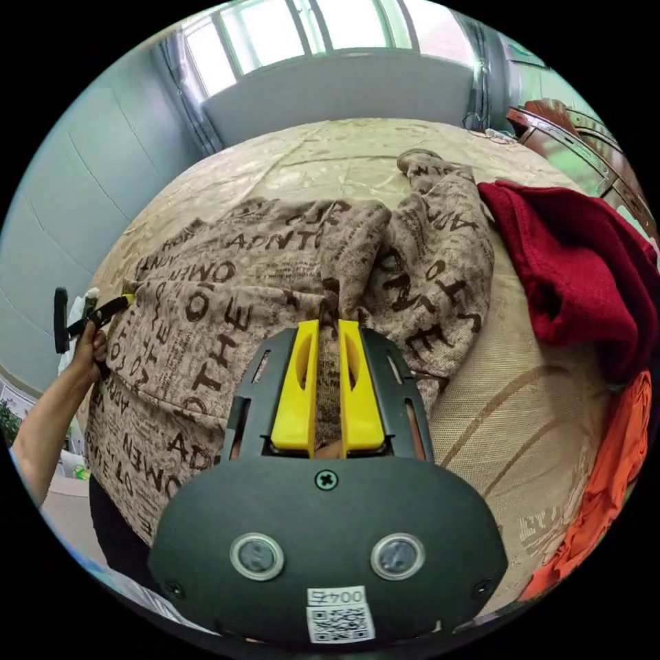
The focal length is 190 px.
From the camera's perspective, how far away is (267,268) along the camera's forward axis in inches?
10.15

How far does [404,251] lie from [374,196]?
18.0 cm

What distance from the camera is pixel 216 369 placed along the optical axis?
0.645 feet

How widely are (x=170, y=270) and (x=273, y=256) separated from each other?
26.8 centimetres

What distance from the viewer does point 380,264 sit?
22.0 cm

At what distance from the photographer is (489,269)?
0.18 metres

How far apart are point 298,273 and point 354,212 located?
0.357ft

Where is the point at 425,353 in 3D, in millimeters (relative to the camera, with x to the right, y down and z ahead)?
(89, 16, 165)

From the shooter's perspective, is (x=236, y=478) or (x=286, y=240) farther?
(x=286, y=240)

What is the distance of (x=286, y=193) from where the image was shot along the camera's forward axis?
354 millimetres

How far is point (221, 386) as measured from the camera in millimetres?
191

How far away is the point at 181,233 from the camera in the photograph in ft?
1.17

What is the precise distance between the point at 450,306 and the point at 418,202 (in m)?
0.19

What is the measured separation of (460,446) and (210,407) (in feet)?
0.87

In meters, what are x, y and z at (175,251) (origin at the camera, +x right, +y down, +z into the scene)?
(-0.371, -0.200, 0.344)

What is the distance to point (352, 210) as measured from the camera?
0.22 meters

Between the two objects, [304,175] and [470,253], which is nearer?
[470,253]

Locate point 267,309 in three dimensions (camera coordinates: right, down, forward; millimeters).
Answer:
(-74, -31, 217)

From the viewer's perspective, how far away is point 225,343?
20.7cm

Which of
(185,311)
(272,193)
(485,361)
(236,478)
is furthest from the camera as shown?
(272,193)

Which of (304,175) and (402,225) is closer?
(402,225)

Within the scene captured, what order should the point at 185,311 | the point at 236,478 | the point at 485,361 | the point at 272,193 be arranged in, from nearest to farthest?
the point at 236,478 < the point at 485,361 < the point at 185,311 < the point at 272,193

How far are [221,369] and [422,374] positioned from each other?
0.21 m
